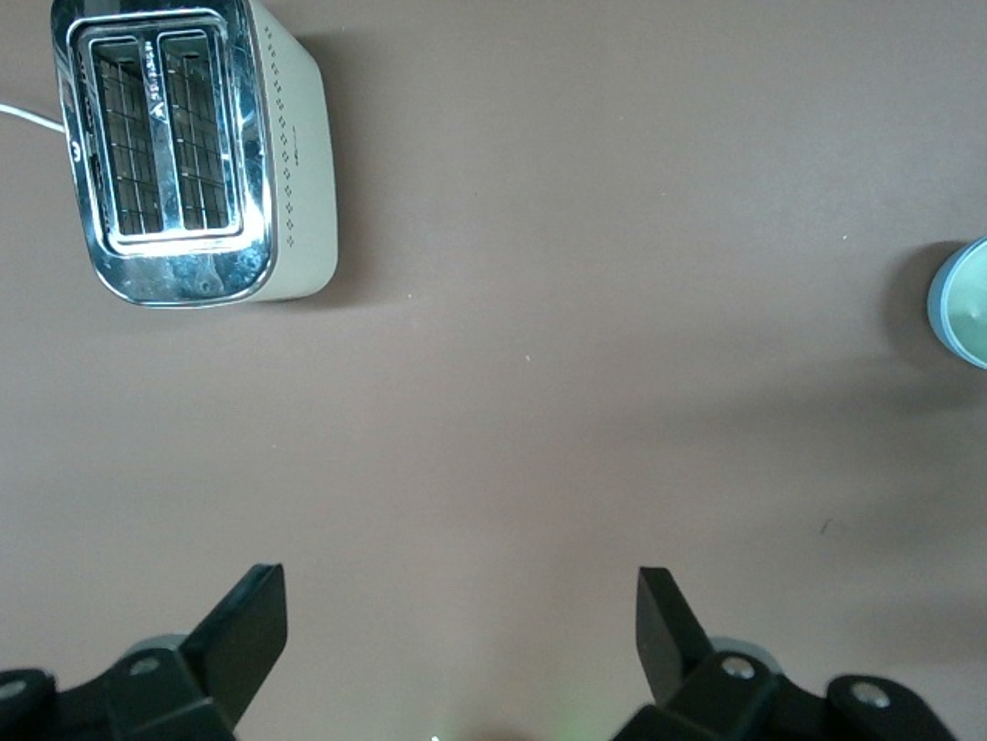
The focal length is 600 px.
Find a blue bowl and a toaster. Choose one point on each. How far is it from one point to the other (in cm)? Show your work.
Blue bowl: at (958, 294), depth ≈ 54.8 cm
Toaster: at (196, 119), depth ≈ 46.9 cm
Gap across the image ≈ 67.7 cm
Depth gap = 54.8 − 46.9 = 7.9 cm
Distance = √(gap across the image² + depth gap²) = √(67.7² + 7.9²) = 68.2 cm
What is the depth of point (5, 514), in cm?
68.2
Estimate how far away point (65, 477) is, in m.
0.672
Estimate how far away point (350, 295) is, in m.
0.626
